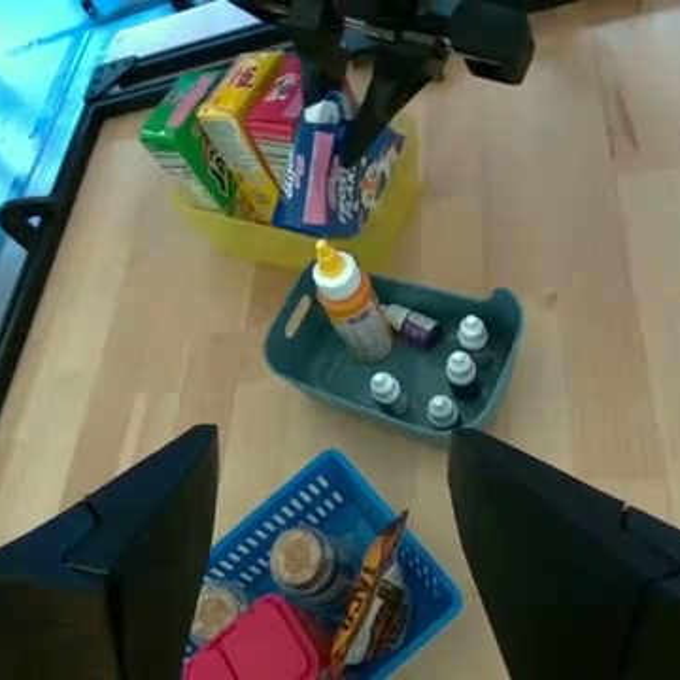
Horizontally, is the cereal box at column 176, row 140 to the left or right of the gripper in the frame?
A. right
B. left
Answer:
B
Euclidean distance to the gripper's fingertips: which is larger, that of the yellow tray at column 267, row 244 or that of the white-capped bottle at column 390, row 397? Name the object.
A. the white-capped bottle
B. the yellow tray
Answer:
B
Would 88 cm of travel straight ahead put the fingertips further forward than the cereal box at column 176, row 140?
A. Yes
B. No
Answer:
A
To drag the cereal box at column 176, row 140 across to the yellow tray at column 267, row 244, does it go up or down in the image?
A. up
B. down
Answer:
B
